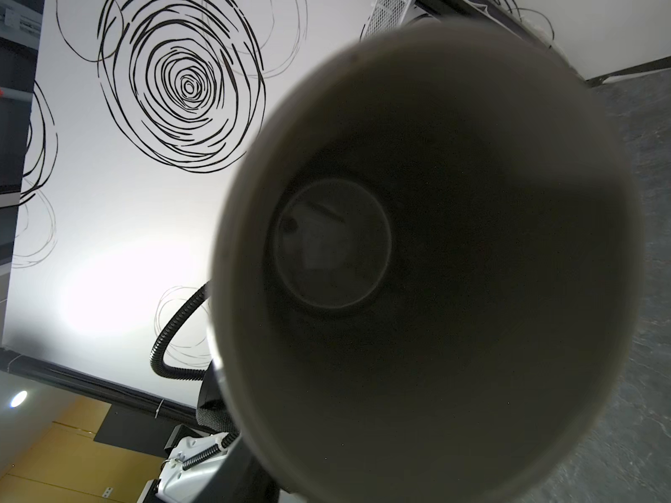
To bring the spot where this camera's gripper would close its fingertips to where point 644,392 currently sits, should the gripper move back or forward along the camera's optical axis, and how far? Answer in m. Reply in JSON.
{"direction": "forward", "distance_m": 0.186}

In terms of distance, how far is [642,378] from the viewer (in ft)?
0.94

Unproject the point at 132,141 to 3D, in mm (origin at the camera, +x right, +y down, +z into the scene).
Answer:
(-407, -208, 573)

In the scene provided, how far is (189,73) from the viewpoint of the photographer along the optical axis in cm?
54.3

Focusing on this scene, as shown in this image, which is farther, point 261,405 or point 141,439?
point 141,439

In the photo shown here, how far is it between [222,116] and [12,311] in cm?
65.7

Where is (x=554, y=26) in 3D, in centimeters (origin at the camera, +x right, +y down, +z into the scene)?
(38.0, -36.6, 47.8)

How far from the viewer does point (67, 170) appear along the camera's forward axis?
58.6 centimetres

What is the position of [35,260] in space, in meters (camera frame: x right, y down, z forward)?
(-0.664, 0.017, 0.637)

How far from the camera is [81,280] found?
0.65m

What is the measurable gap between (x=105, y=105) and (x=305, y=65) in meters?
0.39

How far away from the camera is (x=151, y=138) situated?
1.878 feet

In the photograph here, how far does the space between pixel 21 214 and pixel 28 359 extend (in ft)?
1.14

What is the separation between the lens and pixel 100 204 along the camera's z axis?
606 millimetres

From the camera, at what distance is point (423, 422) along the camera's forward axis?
0.07 meters

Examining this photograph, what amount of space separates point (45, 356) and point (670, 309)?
3.786 ft

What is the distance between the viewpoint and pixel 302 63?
543 mm

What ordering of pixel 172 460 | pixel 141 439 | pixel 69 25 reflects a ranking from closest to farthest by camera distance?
pixel 172 460
pixel 69 25
pixel 141 439

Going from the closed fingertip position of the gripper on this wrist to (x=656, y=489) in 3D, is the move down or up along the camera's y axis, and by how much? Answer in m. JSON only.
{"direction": "down", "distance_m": 0.153}

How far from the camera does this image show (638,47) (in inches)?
16.59

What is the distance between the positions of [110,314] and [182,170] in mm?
376

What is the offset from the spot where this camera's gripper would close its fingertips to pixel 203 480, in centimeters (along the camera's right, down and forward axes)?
(-15.1, 19.4, 22.9)

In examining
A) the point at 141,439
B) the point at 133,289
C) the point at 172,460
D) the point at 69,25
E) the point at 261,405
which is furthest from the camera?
the point at 141,439

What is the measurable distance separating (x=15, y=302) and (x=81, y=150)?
15.19 inches

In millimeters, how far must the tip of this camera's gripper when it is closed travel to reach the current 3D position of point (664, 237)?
437

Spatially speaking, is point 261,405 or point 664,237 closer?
point 261,405
